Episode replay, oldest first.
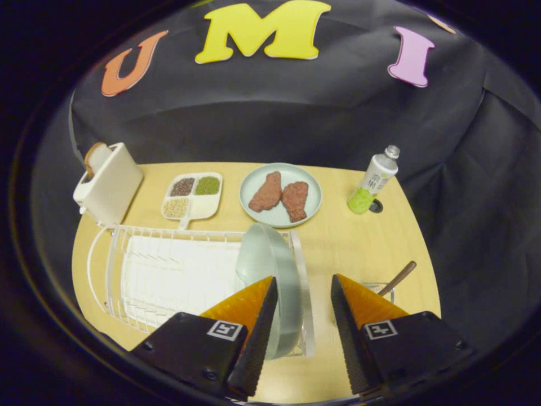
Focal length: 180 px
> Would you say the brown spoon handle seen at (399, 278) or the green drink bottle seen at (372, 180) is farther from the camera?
green drink bottle
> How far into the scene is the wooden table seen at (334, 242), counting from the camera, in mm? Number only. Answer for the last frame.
390
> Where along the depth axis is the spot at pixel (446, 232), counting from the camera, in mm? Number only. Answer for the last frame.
547
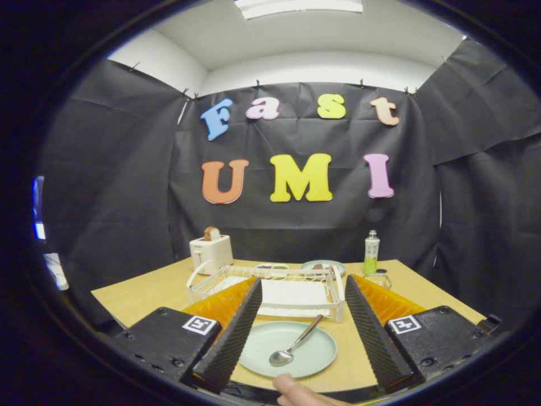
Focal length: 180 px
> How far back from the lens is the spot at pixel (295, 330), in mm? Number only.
300
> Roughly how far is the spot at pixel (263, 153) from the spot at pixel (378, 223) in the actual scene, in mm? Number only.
828
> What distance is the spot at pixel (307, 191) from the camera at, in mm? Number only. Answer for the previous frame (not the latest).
473
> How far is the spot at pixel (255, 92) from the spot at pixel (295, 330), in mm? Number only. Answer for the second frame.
1494
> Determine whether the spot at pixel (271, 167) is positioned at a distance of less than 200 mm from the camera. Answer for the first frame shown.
No
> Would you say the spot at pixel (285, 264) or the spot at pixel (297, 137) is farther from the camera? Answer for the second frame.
spot at pixel (297, 137)
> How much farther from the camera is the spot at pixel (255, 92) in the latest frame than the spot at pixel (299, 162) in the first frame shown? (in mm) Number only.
441
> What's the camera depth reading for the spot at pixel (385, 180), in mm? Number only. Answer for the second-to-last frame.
326
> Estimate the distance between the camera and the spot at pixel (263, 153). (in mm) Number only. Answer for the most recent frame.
1053
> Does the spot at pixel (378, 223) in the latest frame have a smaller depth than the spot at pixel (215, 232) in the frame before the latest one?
No
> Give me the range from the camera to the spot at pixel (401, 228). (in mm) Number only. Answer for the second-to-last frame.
403
